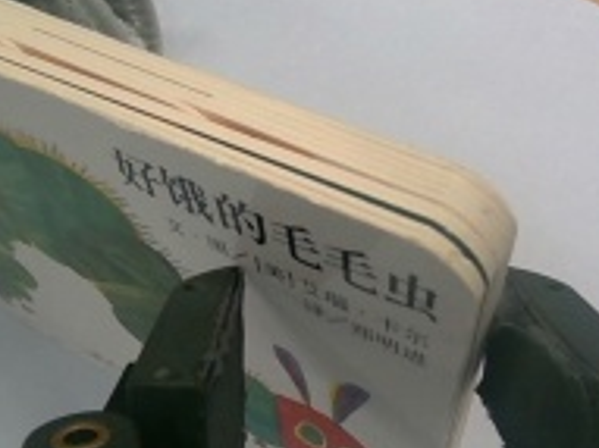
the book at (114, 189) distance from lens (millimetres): 105
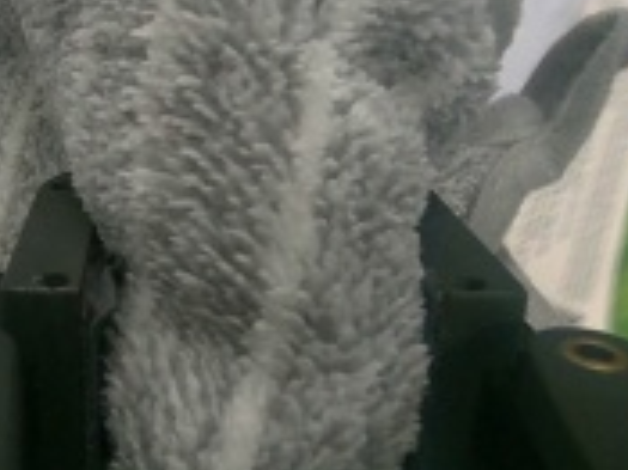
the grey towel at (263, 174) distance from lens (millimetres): 77
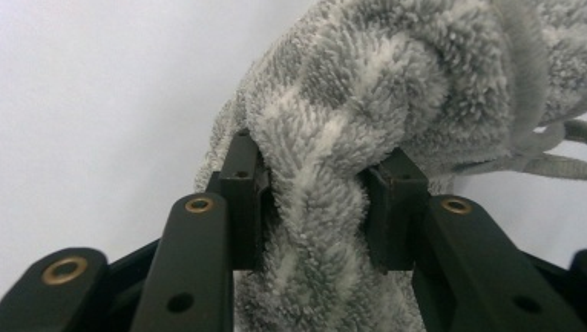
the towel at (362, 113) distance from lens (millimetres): 84
